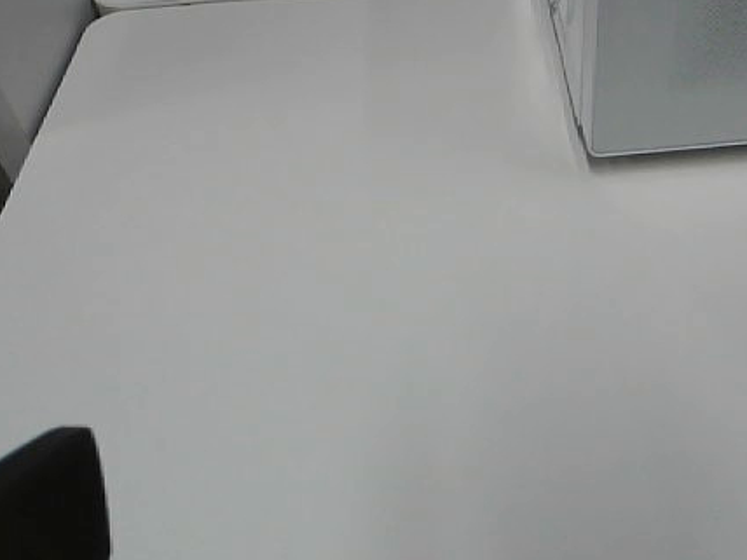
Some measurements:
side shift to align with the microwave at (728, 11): right: 14.8 cm
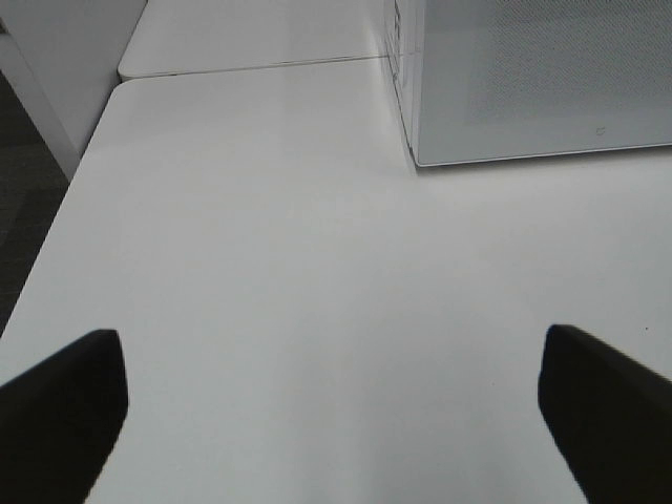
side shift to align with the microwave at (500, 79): right: 14.8 cm
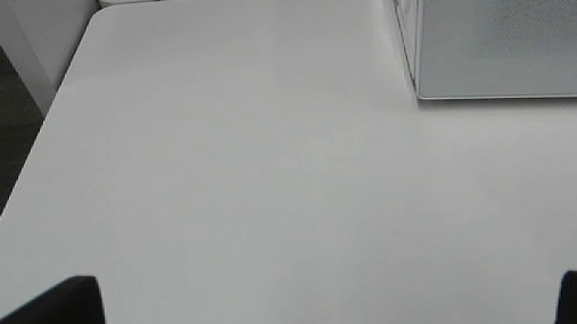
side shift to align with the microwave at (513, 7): right: 15.0 cm
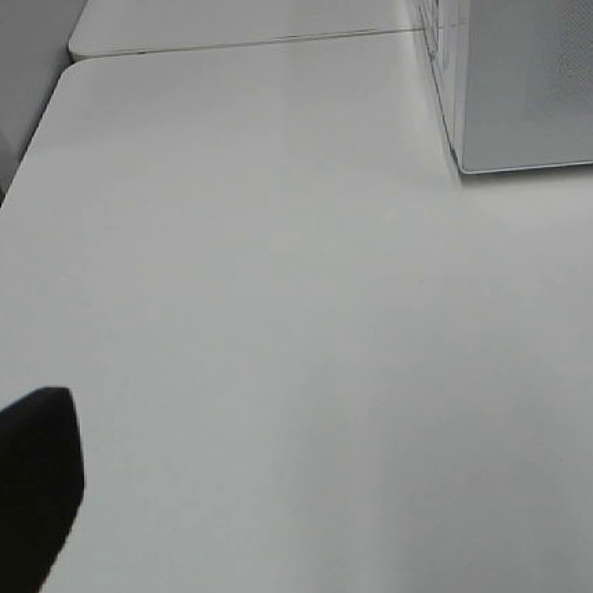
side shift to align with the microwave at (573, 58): right: 14.8 cm
